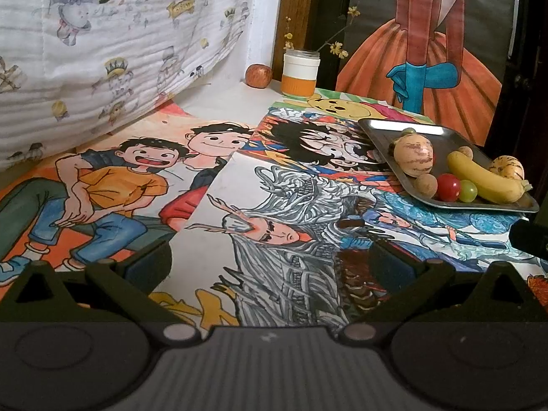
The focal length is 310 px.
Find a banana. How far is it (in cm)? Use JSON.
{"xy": [483, 181], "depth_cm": 30.0}
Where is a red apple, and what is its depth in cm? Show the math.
Location: (259, 75)
Edge pixels: (245, 74), (272, 78)
Apparent span = sqrt((272 - 245)**2 + (78 - 74)**2) = 27 px
True span ~ 6.5 cm
Depth = focal length * true span / apparent span = 310 * 6.5 / 27 = 74.6 cm
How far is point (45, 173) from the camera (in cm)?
21.6
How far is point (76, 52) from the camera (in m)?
0.208
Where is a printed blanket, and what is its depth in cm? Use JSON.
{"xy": [59, 5], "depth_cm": 17.4}
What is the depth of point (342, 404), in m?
0.039
